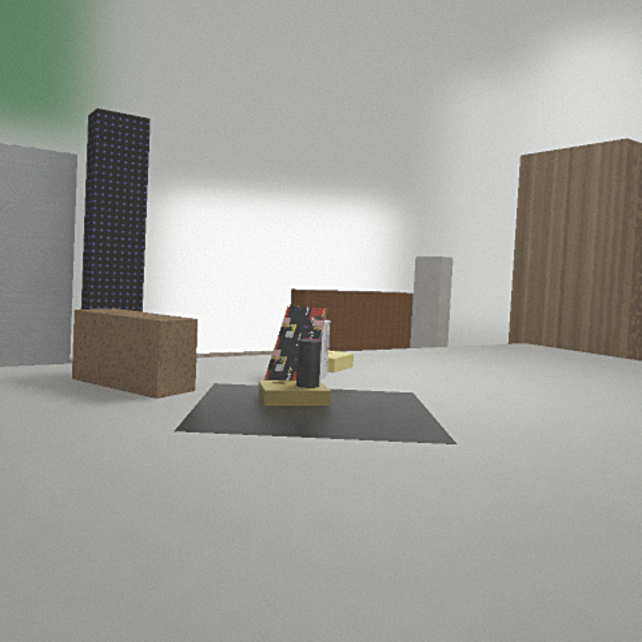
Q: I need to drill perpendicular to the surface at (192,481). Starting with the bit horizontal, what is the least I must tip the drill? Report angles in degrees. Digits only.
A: 90
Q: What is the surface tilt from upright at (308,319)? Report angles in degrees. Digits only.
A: 44
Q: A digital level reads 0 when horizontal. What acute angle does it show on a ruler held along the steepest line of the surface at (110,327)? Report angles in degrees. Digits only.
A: 90
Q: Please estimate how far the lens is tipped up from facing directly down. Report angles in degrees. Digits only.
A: 85
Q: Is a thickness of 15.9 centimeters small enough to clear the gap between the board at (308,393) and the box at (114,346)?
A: No.
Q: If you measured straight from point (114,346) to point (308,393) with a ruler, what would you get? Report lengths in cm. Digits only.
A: 26.8
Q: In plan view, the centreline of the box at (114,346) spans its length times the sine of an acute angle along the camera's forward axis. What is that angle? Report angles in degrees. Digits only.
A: 32
